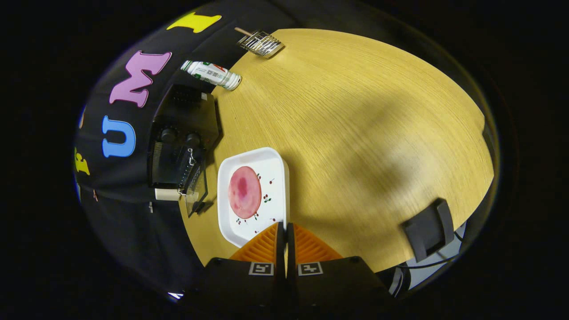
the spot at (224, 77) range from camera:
30.9 centimeters
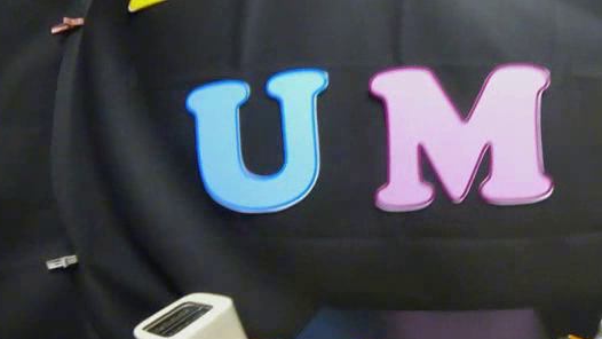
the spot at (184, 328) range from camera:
56.4 centimeters
